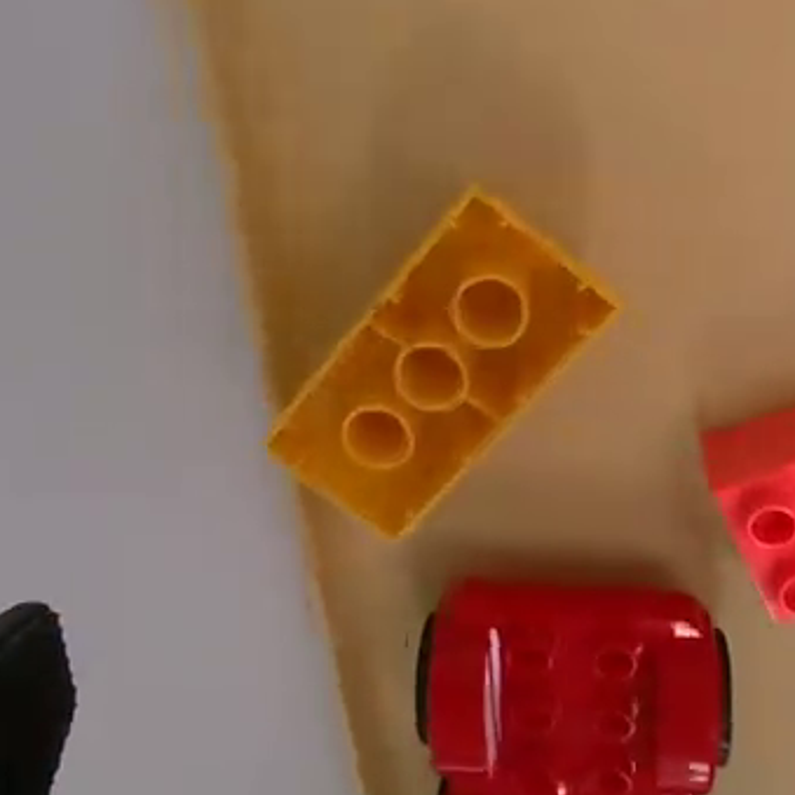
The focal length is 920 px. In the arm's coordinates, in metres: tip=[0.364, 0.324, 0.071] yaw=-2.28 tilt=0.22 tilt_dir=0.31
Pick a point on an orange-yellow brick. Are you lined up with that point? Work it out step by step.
Orange-yellow brick: pixel (444, 364)
Where the gripper would land: (545, 384)
Offset right in the image ~ -0.018 m
Offset up in the image ~ 0.003 m
Image right, in the arm's axes = (cos(yaw), sin(yaw)) = (cos(-2.28), sin(-2.28)) = (-0.651, -0.759)
Image up, in the arm's axes = (-sin(yaw), cos(yaw)) = (0.759, -0.651)
Move = offset right * image right + offset up * image up = -0.018 * (-0.651, -0.759) + 0.003 * (0.759, -0.651) = (0.014, 0.012) m
Target = tip + move = (0.364, 0.324) + (0.014, 0.012) = (0.378, 0.336) m
Distance to move = sqrt(0.014**2 + 0.012**2) = 0.018 m
Lined up (within 0.02 m)? 0.018 < 0.02, so yes
